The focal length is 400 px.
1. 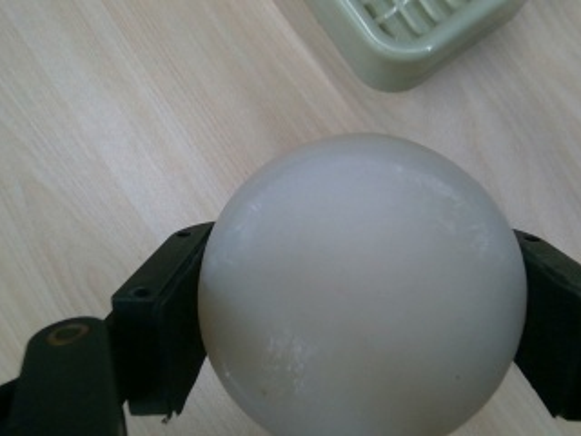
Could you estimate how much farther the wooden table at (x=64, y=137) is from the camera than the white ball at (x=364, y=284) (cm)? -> I'd say 11.6 cm.
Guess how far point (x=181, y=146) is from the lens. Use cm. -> Depth: 18.2 cm.
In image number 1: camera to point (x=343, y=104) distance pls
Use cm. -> It's about 17.3 cm away.
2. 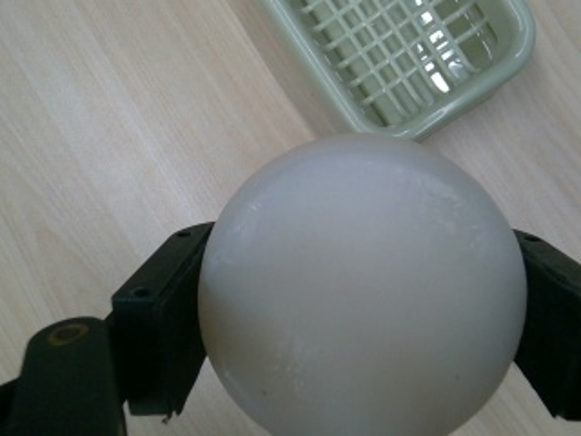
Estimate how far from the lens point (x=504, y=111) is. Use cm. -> 17.9 cm from the camera.
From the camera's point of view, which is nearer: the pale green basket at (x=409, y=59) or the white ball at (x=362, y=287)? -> Looks like the white ball.
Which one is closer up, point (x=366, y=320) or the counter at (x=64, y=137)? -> Point (x=366, y=320) is closer to the camera.
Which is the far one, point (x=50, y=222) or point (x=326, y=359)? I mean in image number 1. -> Point (x=50, y=222) is the farther one.
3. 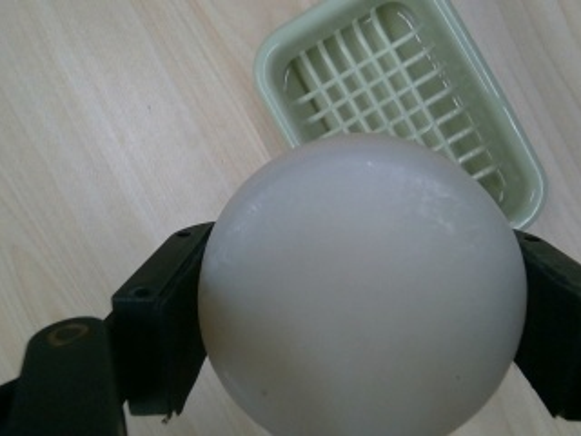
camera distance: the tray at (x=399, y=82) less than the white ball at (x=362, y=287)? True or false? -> false
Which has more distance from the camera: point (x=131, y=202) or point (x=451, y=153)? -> Point (x=131, y=202) is farther.
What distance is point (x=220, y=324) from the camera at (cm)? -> I'd estimate 7.9 cm.
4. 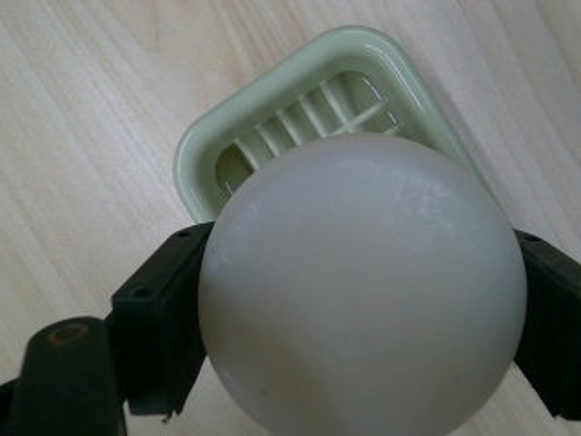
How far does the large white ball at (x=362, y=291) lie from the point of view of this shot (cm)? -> Close to 7.2 cm.
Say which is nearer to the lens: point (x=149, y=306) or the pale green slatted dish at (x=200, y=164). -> Closer: point (x=149, y=306)
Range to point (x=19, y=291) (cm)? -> The camera is 17.7 cm from point (x=19, y=291).
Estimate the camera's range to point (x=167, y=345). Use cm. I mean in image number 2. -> Roughly 6.9 cm.
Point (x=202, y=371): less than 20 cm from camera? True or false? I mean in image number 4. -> true
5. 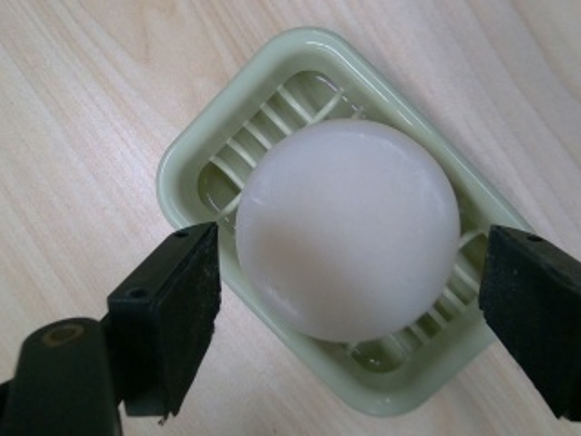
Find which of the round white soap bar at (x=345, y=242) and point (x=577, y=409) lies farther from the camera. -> The round white soap bar at (x=345, y=242) sits farther back.
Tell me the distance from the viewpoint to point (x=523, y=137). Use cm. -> It's 14.5 cm away.
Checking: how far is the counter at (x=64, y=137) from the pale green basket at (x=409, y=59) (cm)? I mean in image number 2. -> Around 17.3 cm, point to point.
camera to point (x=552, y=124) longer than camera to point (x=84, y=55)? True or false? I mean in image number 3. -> false
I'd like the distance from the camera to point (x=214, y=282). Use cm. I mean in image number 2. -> Roughly 7.8 cm.
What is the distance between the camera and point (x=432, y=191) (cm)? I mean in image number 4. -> Approximately 7.1 cm.
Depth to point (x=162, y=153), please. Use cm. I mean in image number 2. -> Approximately 19.8 cm.
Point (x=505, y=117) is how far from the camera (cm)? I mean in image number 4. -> It's about 14.1 cm away.
